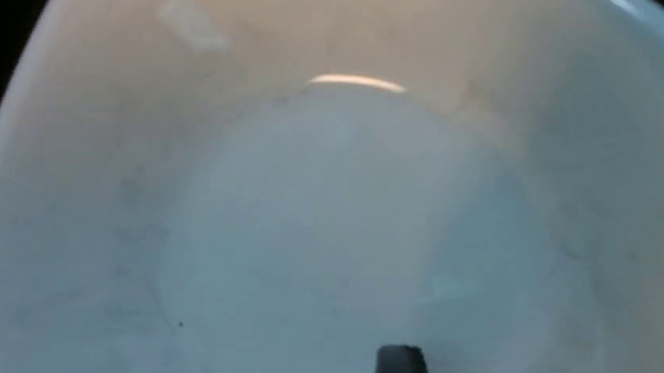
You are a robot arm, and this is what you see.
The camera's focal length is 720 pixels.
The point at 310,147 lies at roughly 14 cm from the camera.
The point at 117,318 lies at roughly 14 cm from the camera.
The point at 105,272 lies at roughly 14 cm from the camera.
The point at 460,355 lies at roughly 13 cm from the camera.
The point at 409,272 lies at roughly 13 cm from the camera.
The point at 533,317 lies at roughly 13 cm from the camera.
